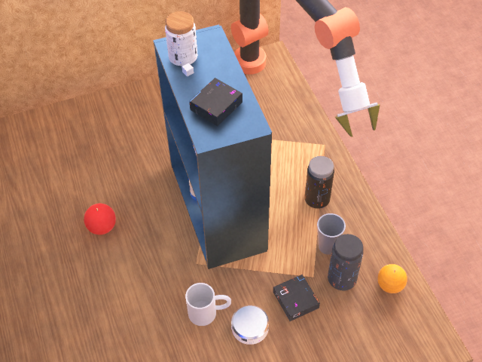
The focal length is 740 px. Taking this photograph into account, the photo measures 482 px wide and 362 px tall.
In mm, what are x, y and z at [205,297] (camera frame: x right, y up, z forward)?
(-81, -271, 1717)

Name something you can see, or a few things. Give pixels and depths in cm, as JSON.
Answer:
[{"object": "box", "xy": [296, 297], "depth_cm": 171.1}]

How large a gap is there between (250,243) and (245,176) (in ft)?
0.890

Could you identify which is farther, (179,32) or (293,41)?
(293,41)

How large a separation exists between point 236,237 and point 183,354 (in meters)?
0.289

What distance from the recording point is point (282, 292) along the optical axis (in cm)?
171.8

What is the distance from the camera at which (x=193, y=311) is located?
164.9cm

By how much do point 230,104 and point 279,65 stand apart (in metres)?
0.769

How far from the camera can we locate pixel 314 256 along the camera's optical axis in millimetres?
1805

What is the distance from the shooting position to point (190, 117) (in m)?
1.485

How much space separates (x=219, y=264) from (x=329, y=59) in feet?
5.231

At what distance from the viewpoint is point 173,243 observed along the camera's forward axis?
1.833 meters

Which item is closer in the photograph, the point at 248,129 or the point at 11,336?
the point at 248,129

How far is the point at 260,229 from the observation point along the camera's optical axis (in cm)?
172.4

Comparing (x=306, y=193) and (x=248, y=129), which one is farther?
(x=306, y=193)

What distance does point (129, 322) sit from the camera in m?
1.707

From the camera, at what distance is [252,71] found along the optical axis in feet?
7.091

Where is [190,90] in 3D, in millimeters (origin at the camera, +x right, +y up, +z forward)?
(-104, 186, 1528)
